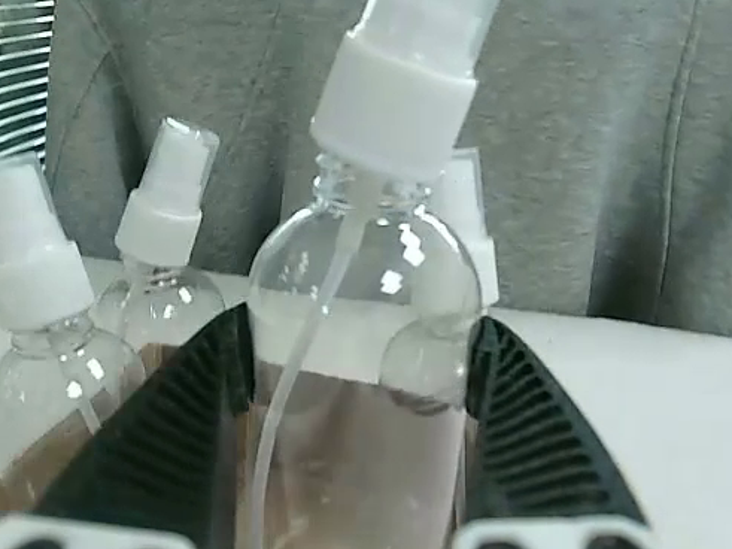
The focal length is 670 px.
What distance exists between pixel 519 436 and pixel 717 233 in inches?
10.86

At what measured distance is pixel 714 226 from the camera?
0.33m

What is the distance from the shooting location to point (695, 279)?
34.5cm

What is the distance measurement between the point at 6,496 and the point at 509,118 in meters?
0.25

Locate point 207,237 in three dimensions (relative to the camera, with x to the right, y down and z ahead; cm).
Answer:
(-9.8, -2.3, 41.9)

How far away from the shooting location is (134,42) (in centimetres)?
37.9

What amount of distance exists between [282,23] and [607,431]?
249mm

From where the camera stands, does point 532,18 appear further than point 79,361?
Yes

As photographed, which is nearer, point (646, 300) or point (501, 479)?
point (501, 479)

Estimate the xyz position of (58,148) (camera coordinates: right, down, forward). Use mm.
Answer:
(-191, -78, 418)

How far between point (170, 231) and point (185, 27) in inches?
8.49

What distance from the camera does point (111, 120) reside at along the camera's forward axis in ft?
1.34

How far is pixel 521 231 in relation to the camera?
0.35m

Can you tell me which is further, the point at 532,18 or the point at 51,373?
the point at 532,18

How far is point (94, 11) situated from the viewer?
384 mm

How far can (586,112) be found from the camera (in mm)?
312

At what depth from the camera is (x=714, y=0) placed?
11.20 inches
